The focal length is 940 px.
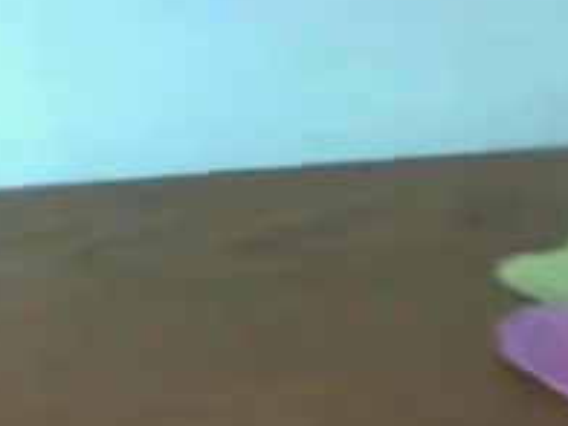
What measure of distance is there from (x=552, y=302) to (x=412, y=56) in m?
0.236

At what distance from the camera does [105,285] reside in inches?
21.79

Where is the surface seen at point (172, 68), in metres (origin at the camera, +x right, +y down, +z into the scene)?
(-0.071, -0.094, 0.652)

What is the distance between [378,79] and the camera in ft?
2.078

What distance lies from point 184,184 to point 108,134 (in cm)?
6.6

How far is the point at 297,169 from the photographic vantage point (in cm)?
65.1

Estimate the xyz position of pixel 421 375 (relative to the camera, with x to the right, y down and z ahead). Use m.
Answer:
(0.065, 0.076, 0.431)

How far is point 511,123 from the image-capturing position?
631mm

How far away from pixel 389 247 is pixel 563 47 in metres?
0.185

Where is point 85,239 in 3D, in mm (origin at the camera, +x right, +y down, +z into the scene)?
(-122, 18, 610)

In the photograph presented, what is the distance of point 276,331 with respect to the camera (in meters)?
0.483

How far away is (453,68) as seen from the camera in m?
0.622

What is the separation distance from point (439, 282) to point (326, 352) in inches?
3.18

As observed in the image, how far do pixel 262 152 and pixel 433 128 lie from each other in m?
0.119

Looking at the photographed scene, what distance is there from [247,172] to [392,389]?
10.66 inches

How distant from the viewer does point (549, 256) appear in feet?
1.528

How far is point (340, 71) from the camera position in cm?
63.5

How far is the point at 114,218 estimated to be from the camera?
2.063ft
